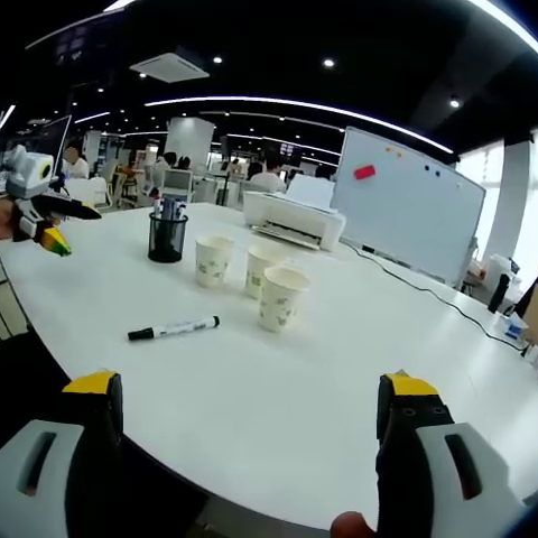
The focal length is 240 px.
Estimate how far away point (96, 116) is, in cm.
420.2
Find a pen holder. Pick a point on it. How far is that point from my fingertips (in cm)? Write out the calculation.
Where the fingertips would meet: pixel (270, 367), depth ≈ 12.8 cm
Pen holder: pixel (165, 230), depth ≈ 47.5 cm
Ahead = object depth - fingertip depth = 47.5 - 12.8 = 34.7 cm
Right of the fingertips ≈ -19.5 cm
Down from the fingertips ≈ -14.5 cm
Distance = √(ahead² + right² + down²) = √(34.7² + (-19.5)² + (-14.5)²) = 42.4 cm
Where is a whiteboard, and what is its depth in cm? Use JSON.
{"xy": [414, 212], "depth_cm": 99.1}
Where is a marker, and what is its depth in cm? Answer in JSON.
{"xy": [150, 333], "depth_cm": 27.6}
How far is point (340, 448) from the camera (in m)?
0.178
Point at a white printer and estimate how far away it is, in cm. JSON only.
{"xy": [275, 215], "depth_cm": 95.4}
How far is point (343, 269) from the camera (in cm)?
73.7
